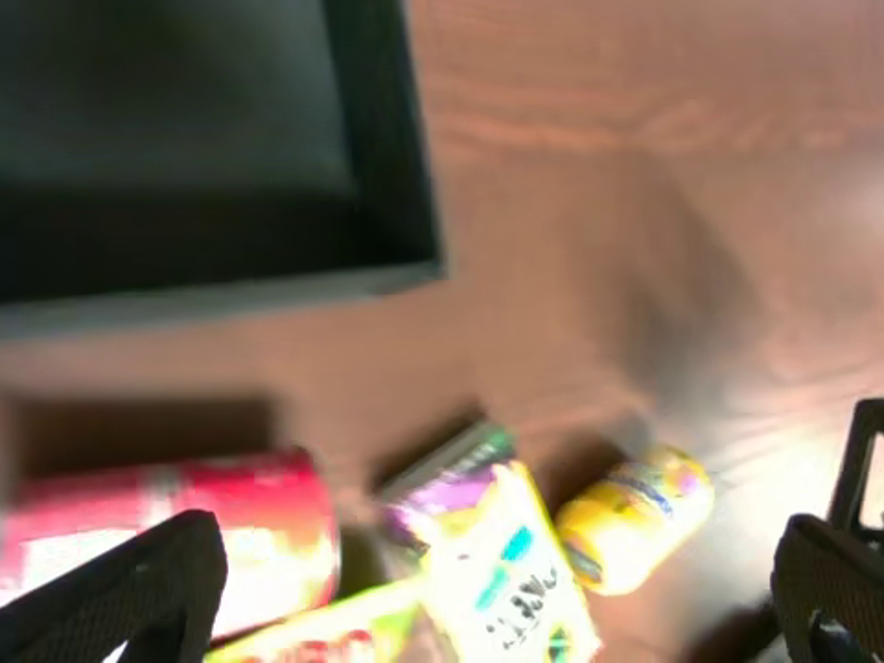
<question>How long is it, the container at (623, 525)?</question>
<answer>10.2 cm</answer>
<question>Let's figure out how wide the container at (623, 525) is.</question>
<answer>5.8 cm</answer>
<question>Which lies at a shorter distance from the camera: the container at (623, 525) or the green packet at (352, 632)?</question>
<answer>the green packet</answer>
